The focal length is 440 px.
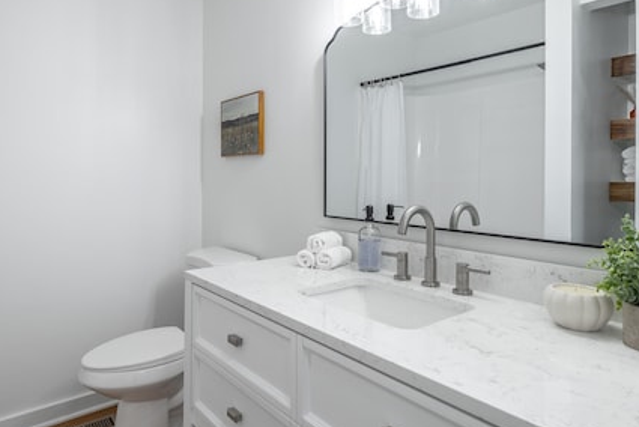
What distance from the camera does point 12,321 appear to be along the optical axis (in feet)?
6.92

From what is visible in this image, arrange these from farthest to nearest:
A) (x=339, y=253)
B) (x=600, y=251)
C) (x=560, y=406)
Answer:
(x=339, y=253)
(x=600, y=251)
(x=560, y=406)

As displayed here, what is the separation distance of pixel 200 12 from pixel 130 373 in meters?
2.05

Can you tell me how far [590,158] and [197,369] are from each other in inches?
51.0

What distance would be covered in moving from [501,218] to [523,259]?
123 mm

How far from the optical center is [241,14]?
2263 millimetres

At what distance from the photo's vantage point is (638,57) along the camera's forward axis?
98 centimetres

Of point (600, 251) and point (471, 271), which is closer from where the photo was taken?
point (600, 251)

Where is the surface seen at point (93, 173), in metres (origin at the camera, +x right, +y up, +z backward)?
(-1.20, 0.22, -2.28)

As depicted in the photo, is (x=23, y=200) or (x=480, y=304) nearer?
(x=480, y=304)

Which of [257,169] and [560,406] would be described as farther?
[257,169]

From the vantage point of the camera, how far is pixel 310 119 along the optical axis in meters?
1.89

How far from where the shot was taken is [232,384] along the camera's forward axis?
1.29 meters

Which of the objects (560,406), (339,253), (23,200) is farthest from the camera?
(23,200)

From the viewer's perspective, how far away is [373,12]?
5.02ft

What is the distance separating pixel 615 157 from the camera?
1029 millimetres

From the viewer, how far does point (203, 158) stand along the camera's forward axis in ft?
8.71

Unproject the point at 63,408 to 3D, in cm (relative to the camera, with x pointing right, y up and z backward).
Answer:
(-129, -97, -226)

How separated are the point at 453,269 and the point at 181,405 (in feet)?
4.97

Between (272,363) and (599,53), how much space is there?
3.59ft

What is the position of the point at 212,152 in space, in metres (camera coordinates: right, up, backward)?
(-0.64, 0.37, -2.57)

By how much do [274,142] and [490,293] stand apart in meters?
1.24

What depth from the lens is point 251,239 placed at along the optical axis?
89.3 inches
